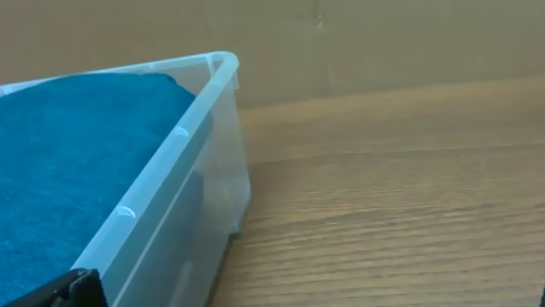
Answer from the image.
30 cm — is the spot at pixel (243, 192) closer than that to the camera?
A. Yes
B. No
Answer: B
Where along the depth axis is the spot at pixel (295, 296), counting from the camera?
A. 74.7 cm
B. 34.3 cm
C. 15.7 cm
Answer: B
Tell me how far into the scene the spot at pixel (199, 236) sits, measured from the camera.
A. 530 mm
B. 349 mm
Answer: B
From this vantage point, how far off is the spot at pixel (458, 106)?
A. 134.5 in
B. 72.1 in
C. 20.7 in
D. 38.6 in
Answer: C
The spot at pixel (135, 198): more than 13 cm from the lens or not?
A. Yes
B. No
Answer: A
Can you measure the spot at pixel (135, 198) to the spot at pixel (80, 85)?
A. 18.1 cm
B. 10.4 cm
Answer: A
